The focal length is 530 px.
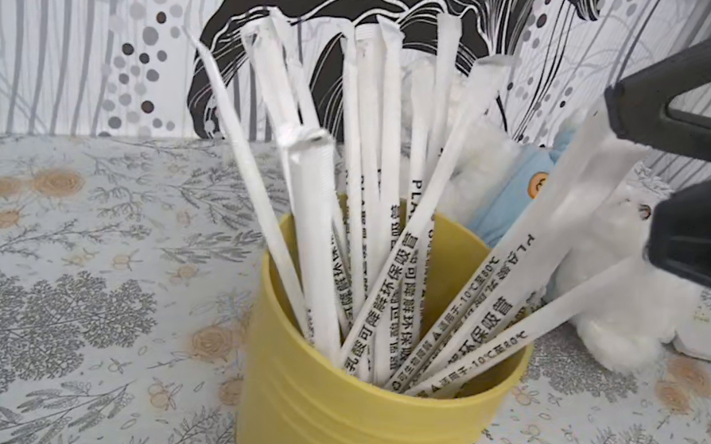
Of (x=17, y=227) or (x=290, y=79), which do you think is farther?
(x=17, y=227)

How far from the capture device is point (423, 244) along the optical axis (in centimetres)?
25.5

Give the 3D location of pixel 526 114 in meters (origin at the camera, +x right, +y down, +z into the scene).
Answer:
(0.237, -0.139, 0.754)

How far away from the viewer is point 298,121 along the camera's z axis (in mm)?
225

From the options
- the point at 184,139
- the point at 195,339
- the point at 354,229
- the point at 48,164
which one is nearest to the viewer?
the point at 354,229

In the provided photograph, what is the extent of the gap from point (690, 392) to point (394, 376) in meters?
0.342

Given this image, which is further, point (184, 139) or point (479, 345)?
point (184, 139)

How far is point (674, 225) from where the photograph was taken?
0.112 meters

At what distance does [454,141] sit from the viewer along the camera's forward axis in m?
0.238

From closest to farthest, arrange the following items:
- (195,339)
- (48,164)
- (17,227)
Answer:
1. (195,339)
2. (17,227)
3. (48,164)

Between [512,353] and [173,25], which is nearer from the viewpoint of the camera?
[512,353]

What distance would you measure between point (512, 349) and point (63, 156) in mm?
424

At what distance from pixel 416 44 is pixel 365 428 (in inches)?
20.11

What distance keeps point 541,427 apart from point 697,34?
63.4 centimetres

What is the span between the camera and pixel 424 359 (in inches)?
9.50

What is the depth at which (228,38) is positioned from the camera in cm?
53.8

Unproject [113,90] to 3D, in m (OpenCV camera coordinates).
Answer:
(-0.237, -0.120, 0.521)

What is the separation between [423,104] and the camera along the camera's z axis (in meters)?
0.244

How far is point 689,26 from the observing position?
76.5 centimetres

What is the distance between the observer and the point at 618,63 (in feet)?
2.504

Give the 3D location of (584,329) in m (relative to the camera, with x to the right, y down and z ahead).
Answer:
(0.182, 0.080, 0.435)

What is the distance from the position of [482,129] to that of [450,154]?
279 mm

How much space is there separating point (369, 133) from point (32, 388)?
0.243m
